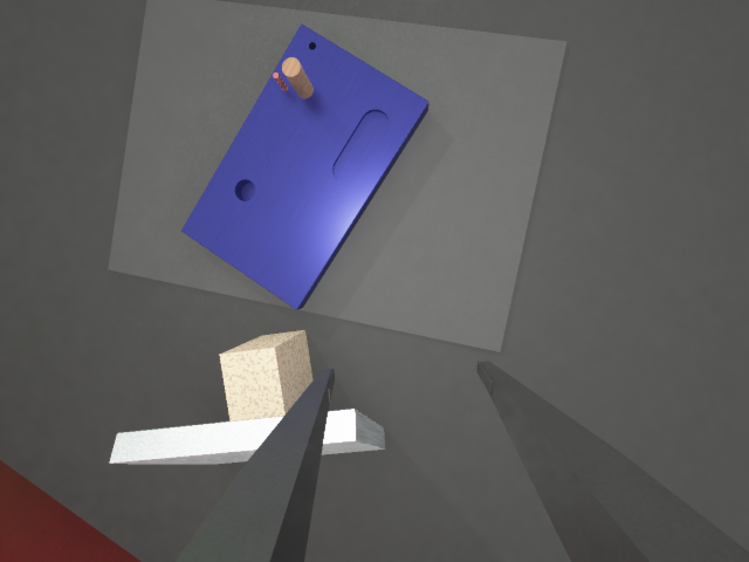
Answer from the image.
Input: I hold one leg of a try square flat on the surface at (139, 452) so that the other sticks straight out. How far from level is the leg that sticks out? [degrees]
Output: 60
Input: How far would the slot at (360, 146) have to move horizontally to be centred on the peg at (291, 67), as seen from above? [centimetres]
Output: 7.2
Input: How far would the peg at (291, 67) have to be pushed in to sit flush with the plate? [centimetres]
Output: 3.6
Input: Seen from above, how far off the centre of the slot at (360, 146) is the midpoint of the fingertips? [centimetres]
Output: 15.4
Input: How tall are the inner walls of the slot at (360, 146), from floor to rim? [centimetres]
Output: 0.4
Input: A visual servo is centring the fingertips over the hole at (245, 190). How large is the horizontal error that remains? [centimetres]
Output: 18.9
